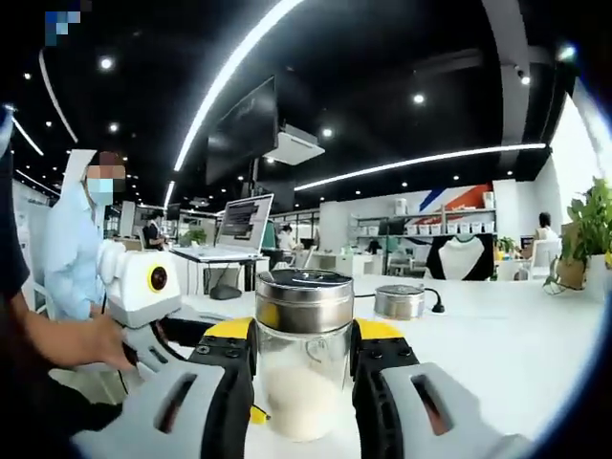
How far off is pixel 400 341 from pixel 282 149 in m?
3.49

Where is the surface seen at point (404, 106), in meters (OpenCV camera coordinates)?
(1.522, -1.844, 2.346)

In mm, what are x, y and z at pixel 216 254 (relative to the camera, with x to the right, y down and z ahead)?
(-295, 87, 634)

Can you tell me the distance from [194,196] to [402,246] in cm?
643.6

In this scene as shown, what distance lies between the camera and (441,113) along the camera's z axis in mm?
2208

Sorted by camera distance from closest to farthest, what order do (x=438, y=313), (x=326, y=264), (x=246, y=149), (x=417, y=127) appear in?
1. (x=438, y=313)
2. (x=246, y=149)
3. (x=417, y=127)
4. (x=326, y=264)

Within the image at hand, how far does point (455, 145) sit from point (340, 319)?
14.719 feet

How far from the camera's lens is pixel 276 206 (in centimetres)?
205.7

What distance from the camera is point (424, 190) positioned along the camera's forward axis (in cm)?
482.6

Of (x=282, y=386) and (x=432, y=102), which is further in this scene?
(x=432, y=102)

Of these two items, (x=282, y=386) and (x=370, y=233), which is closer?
(x=282, y=386)

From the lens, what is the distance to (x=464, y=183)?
3.85 meters

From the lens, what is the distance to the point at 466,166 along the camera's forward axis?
358.2 centimetres

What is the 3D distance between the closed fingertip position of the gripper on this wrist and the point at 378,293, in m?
0.09

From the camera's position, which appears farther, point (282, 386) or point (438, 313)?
point (438, 313)

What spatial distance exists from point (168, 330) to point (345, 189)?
20.251 feet

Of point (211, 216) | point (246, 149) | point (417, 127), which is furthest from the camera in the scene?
point (211, 216)

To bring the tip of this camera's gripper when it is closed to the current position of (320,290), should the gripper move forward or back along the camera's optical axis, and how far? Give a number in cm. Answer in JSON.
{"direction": "back", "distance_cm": 4.3}

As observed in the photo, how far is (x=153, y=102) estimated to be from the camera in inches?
83.93

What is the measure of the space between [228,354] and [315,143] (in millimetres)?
3438

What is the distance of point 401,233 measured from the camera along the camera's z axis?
3.50 metres

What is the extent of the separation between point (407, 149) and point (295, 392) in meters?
4.42

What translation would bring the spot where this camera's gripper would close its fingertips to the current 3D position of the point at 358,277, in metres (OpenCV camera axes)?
(0.288, 0.214, 0.936)

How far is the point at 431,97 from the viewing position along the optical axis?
1956mm

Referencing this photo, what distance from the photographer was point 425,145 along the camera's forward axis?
3243 mm

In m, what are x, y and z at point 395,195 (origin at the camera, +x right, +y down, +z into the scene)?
(2.668, -0.976, 5.404)

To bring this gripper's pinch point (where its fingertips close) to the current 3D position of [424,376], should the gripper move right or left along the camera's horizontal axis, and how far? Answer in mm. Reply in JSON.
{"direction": "right", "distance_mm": 30}
